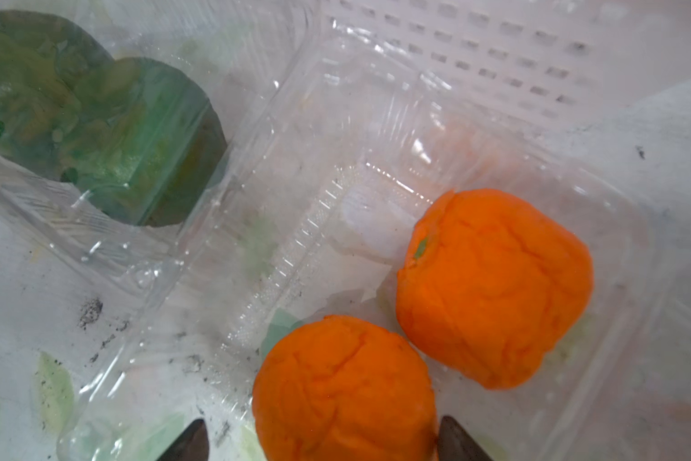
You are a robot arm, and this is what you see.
**Question:** In this image, is the green fruit @ x=21, y=57 less than 30 cm from the tips of the fingers?
**Answer:** yes

**Question:** In this image, is the container @ x=226, y=29 less than 30 cm from the tips of the fingers?
**Answer:** yes

**Question:** In this image, is the orange @ x=344, y=408 less than 2 cm from the tips of the fingers?
**Answer:** yes

